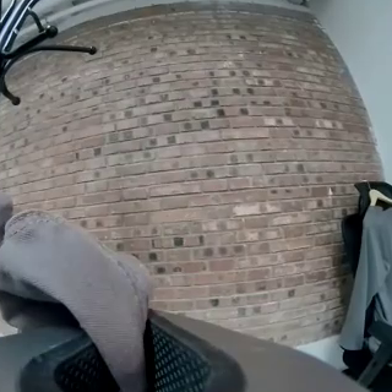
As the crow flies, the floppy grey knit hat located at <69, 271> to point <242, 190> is 33.3 in.
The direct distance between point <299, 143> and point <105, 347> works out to 43.4 in.
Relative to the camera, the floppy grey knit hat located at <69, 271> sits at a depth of 2.7 in.
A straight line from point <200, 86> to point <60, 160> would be 32.3 in long.
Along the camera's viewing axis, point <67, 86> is 32.8 in out.
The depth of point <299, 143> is 37.0 in.
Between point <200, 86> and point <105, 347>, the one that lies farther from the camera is point <200, 86>.
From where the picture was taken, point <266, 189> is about 34.8 in away.
